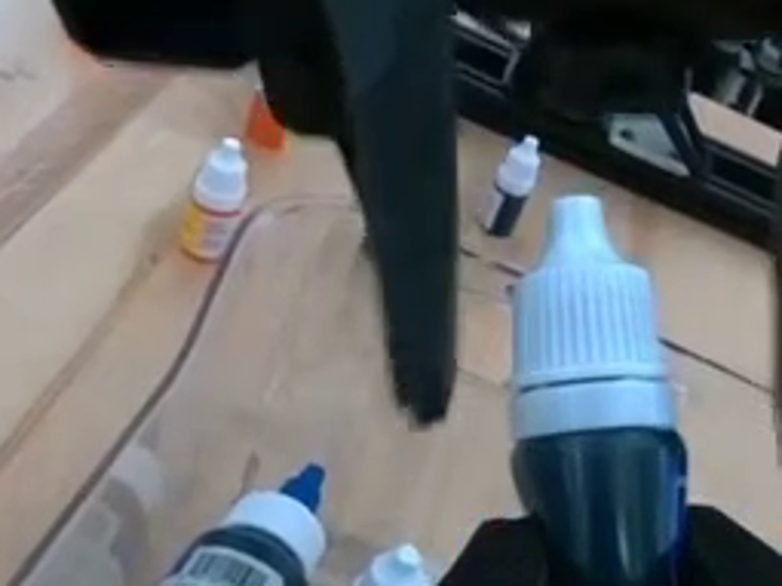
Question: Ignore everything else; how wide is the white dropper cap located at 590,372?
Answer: about 1.4 centimeters

